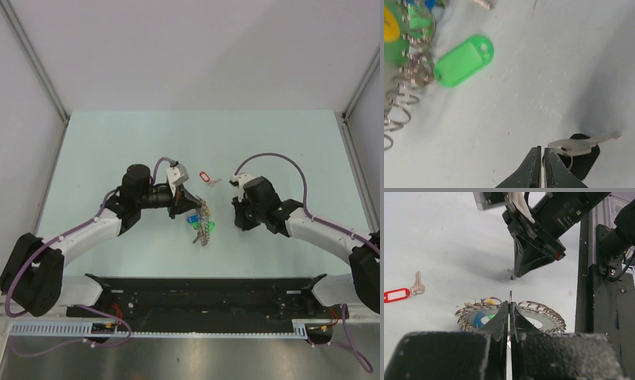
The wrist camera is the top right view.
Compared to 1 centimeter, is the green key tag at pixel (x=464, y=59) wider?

Yes

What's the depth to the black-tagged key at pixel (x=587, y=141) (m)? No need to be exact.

0.19 meters

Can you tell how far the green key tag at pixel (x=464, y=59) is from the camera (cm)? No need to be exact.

20 centimeters

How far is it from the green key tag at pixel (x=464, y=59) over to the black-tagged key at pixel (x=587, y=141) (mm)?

104 millimeters

